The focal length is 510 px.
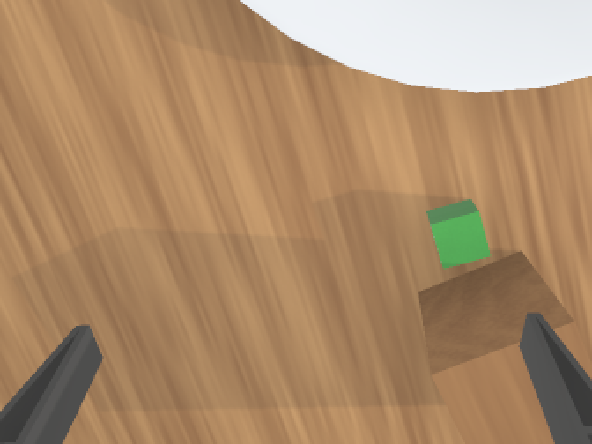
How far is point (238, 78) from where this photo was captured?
186mm

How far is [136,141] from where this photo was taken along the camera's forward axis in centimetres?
20.0

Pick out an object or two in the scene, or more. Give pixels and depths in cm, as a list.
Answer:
- block [499, 379]: 14.4 cm

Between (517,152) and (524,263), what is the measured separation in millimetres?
40

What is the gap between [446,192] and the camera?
0.610 ft

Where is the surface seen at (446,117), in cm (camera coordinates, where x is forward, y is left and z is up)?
(17.8, -5.4, 3.8)

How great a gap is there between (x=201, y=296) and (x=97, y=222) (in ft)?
0.164

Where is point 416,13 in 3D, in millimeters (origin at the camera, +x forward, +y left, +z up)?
(156, -38, 66)

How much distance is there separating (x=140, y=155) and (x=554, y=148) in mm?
153

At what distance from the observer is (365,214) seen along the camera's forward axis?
0.194 m

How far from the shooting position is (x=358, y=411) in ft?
0.720

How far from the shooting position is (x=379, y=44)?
0.512ft

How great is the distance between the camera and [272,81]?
0.606 feet

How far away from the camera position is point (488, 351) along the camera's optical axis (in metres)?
0.143
